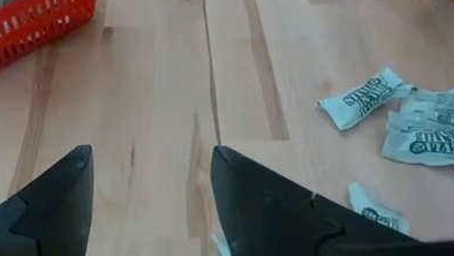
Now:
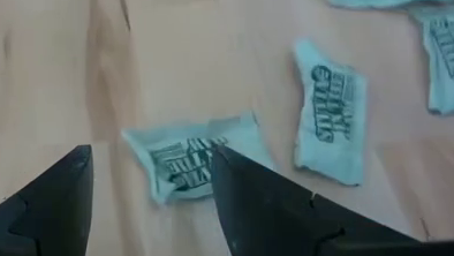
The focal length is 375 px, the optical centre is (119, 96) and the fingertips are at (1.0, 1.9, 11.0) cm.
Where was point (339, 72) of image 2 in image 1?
[385, 215]
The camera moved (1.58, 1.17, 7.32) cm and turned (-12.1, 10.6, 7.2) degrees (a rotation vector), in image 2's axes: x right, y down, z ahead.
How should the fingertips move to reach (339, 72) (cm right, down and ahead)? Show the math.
Same point in image 1: (385, 215)
Lens distortion: small
Corrected for the turn = (385, 215) rotated by (12.1, -10.6, -7.2) degrees = (292, 99)
Parallax in x = 292 - 339 = -47 px
Pixels from centre = 292 - 119 = 173 px
Depth = (focal length · move right - pixels from centre · move ahead) / parallax = (375 · 1.58 - 173 · 7.32) / (-47) = (592.5 - 1266.36) / (-47) = -673.86 / (-47) = 14.3 cm
Right of the camera = (x - centre x) · depth / focal length = (339 - 119) · 14.3 / 375 = 8.4 cm
Down from the camera = (y - centre y) · depth / focal length = (72 - 96) · 14.3 / 375 = -0.9 cm
Offset = (right, down, depth) - fingertips = (8.4, -0.9, 14.3) - (1.0, 1.9, 11.0) = (7.4, -2.8, 3.3) cm
If I closed now, would that point be between the fingertips? no
